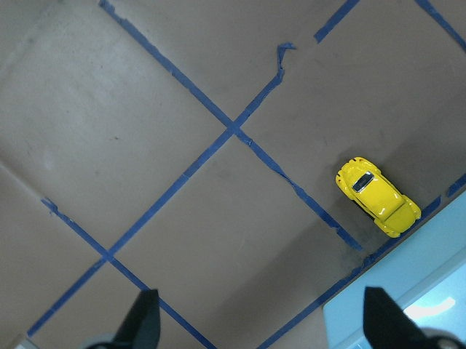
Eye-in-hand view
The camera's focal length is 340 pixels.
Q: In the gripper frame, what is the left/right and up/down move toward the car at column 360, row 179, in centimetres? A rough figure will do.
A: 13 centimetres to the right and 3 centimetres up
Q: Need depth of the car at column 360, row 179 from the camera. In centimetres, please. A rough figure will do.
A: 38 centimetres
